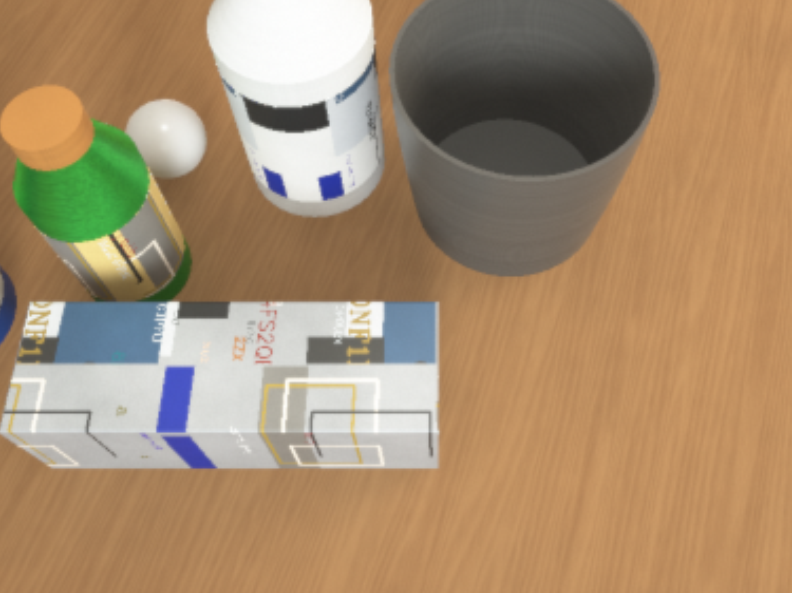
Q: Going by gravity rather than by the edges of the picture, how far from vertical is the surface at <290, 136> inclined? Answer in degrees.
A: 0
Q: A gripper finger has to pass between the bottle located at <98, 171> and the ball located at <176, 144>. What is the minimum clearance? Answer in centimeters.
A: 1.8
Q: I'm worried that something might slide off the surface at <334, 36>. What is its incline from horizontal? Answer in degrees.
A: 54
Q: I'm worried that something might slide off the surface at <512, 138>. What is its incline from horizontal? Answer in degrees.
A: 0
